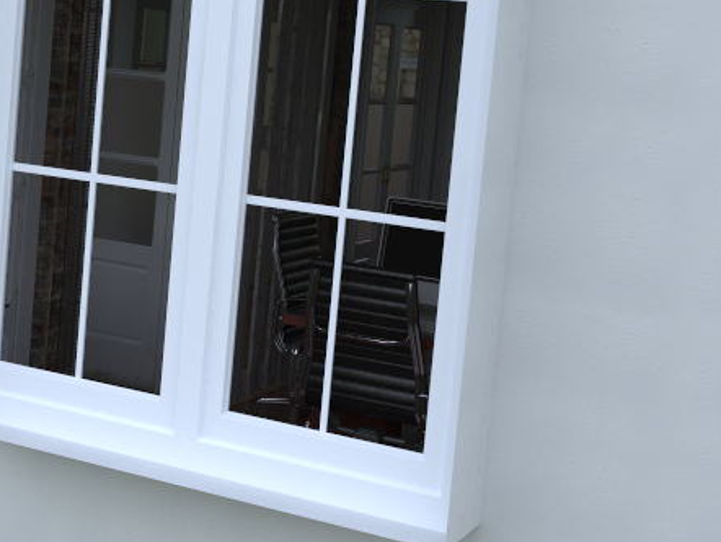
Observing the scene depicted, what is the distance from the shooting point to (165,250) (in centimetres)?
720

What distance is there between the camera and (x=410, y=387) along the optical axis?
549 centimetres

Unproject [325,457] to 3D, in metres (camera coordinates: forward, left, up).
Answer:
(3.64, 0.09, -0.46)

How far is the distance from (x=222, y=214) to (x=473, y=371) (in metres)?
0.77

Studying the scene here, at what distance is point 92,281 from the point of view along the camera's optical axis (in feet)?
24.3

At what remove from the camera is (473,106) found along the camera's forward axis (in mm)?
3400

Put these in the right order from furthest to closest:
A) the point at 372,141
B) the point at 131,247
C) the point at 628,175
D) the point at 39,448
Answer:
the point at 372,141 → the point at 131,247 → the point at 39,448 → the point at 628,175

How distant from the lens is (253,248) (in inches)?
422

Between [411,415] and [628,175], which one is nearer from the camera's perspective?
[628,175]

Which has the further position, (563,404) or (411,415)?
(411,415)

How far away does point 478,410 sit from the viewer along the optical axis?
11.4ft

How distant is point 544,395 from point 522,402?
2.2 inches

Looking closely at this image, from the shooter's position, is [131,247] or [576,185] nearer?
[576,185]

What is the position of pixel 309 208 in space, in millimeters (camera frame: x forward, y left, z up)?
(3613, 128, 157)

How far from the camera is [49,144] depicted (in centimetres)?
553

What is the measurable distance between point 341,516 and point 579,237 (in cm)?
88

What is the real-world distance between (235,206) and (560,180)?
81 centimetres

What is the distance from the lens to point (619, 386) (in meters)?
3.46

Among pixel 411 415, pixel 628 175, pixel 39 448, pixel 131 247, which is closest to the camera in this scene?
pixel 628 175

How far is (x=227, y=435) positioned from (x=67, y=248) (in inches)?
87.1

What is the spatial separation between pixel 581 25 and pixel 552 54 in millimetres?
96

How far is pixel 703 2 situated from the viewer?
3298mm

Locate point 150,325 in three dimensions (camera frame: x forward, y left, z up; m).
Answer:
(7.29, 1.06, -0.28)
